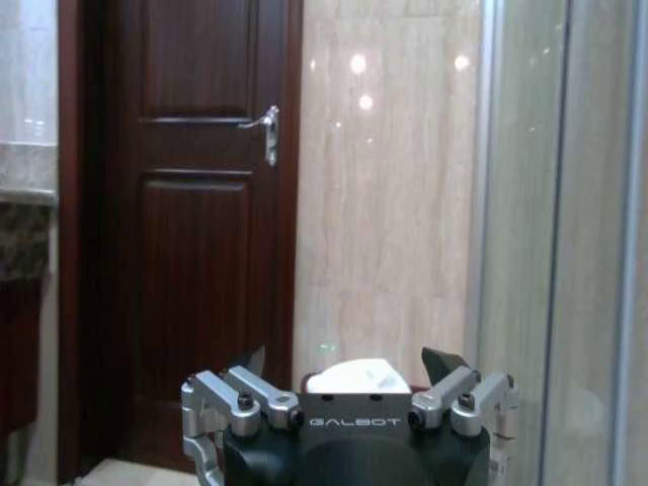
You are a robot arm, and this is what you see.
Query: Is the point at 626,96 nearer than 8 inches to the camera or not?
Result: No.
Query: Of the two, the point at 83,230 and the point at 423,114, which one is farther back?
Result: point at 83,230
Query: What's the distance to the point at 546,127 from the camera position in inches? Digits only.
Result: 23.7
